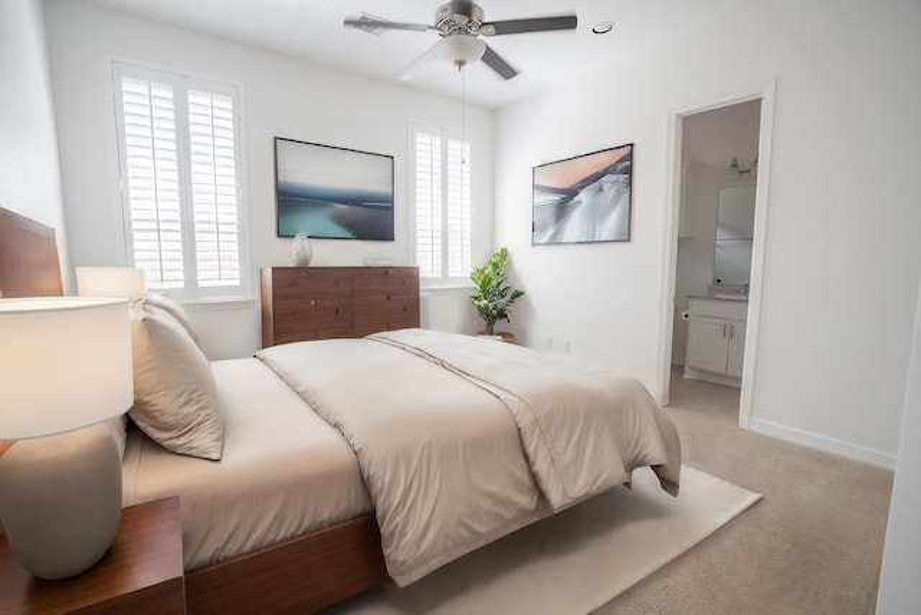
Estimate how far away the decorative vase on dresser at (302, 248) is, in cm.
361.5
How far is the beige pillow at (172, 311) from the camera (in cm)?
219.3
